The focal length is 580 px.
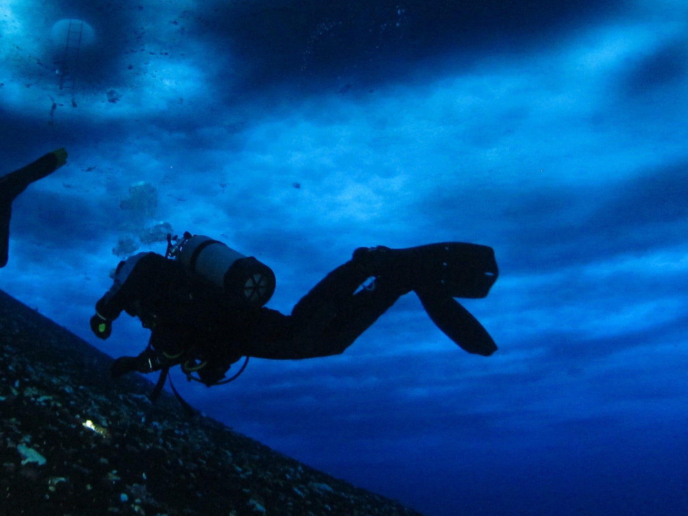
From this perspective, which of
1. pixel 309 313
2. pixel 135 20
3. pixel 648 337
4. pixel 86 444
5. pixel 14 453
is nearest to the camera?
pixel 14 453

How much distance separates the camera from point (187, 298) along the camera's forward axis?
6.09 meters

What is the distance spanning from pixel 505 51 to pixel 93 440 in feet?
46.4

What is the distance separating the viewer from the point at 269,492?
610 centimetres

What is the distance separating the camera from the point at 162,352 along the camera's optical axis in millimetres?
6251

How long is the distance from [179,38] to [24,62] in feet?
14.2

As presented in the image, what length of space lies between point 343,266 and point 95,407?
3257mm

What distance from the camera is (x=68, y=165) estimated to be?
57.7ft

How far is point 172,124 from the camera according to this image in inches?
645

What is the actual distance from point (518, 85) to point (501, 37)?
2210 mm

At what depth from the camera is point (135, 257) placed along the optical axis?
630 cm

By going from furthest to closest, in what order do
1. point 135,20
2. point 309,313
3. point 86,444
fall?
point 135,20 > point 309,313 > point 86,444

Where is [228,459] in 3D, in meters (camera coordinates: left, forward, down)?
(1.41, 6.65, 2.30)

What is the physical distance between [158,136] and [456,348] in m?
31.3

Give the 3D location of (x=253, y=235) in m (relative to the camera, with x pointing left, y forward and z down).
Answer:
(3.90, 23.09, -0.90)

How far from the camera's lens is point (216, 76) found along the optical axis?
14.9 meters

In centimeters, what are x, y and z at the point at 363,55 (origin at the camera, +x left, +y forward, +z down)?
(-19, 1529, -513)

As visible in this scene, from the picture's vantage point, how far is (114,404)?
6864mm

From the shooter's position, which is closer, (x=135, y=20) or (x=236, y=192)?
(x=135, y=20)

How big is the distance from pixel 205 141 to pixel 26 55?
5.88 metres

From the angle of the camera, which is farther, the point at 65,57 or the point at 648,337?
the point at 648,337

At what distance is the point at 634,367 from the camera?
50413 millimetres

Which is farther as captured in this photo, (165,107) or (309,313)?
(165,107)
